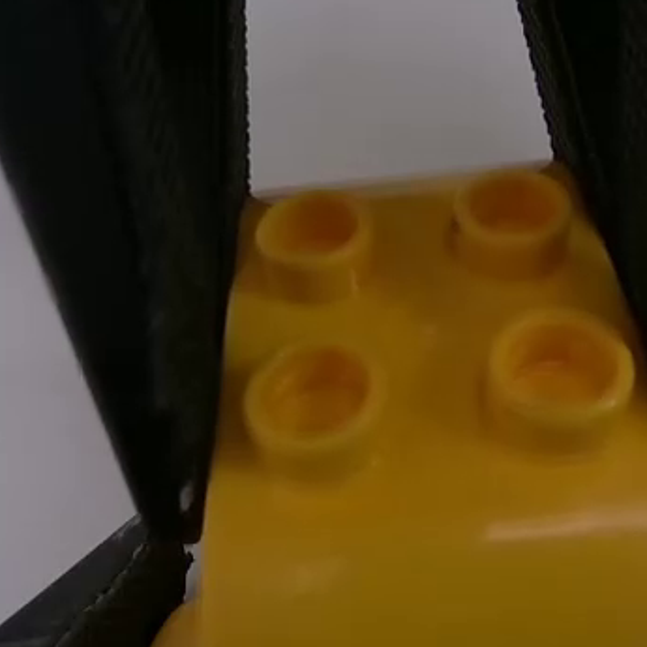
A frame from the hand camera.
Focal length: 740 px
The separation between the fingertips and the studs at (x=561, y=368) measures 49 mm.
